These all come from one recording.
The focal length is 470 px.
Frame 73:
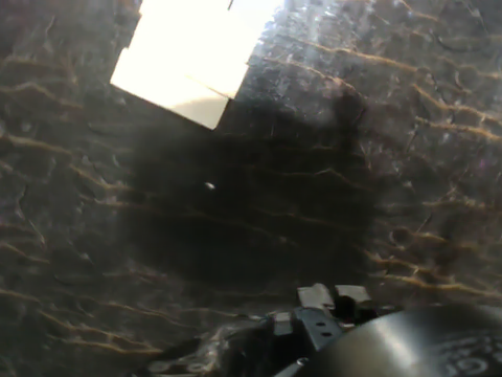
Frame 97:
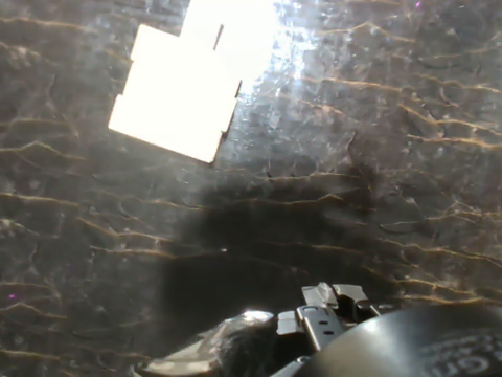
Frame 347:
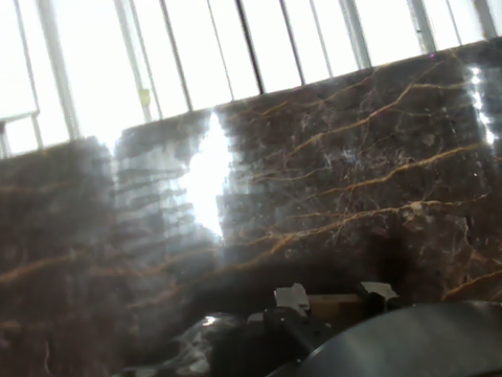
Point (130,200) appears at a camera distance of 28 centimetres.
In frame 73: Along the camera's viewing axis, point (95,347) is 46 centimetres out.
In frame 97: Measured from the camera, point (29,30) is 39 centimetres away.
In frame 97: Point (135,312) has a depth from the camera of 43 centimetres.
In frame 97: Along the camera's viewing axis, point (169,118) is 33 centimetres out.
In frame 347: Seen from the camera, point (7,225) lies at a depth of 27 centimetres.
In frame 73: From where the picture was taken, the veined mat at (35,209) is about 41 centimetres away.
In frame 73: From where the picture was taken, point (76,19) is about 37 centimetres away.
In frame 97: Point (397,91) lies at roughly 41 centimetres from the camera.
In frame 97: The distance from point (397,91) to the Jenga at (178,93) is 19 centimetres.
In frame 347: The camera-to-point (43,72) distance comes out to 28 centimetres.
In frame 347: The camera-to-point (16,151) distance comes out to 27 centimetres.
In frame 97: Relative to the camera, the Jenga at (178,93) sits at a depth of 33 centimetres.
